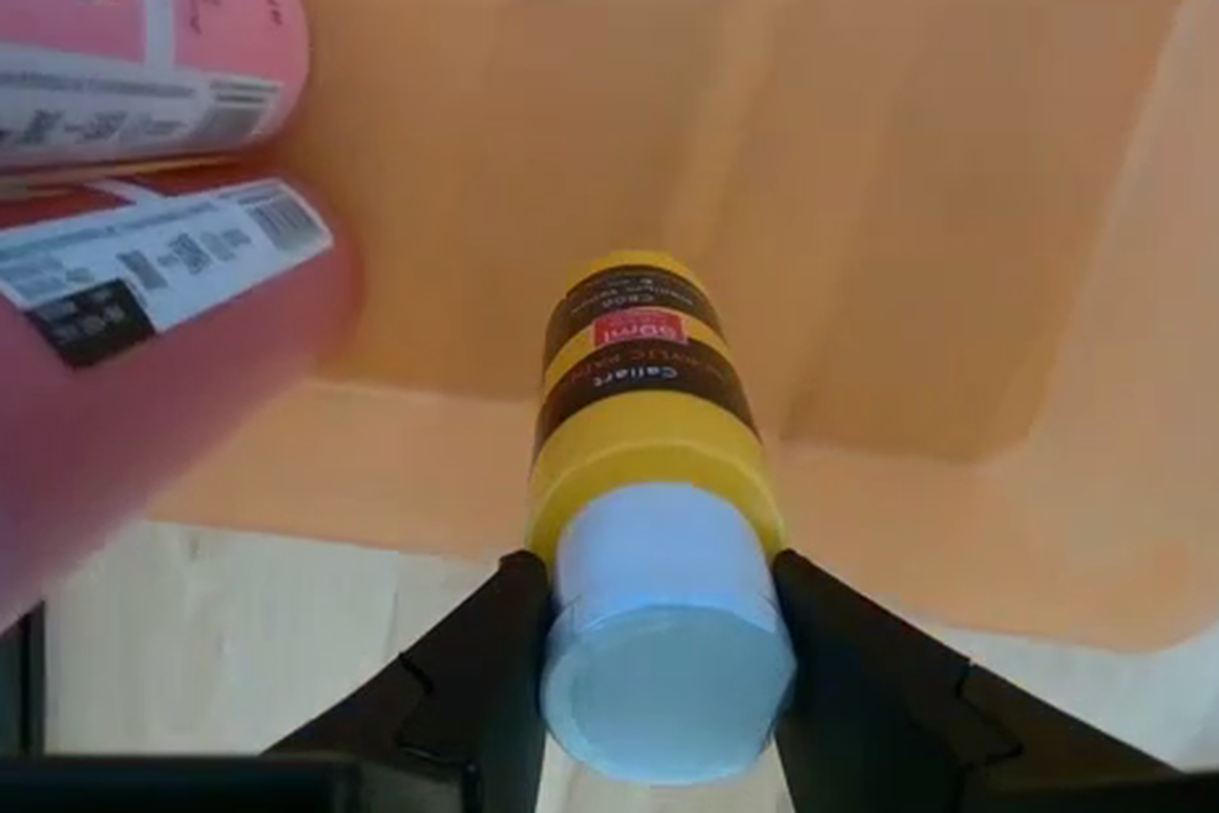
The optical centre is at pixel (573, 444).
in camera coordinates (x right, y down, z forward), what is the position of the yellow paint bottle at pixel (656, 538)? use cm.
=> (0.9, 1.0, 9.3)
